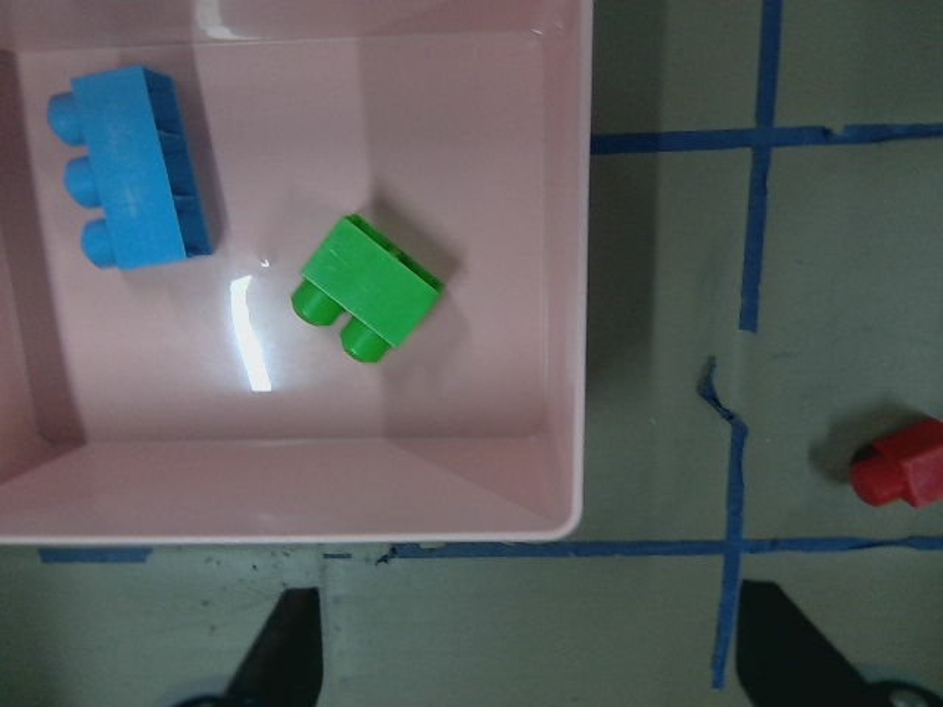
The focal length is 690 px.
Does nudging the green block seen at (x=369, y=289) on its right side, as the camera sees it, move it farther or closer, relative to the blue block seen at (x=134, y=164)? closer
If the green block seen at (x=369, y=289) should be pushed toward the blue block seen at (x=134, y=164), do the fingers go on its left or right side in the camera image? right
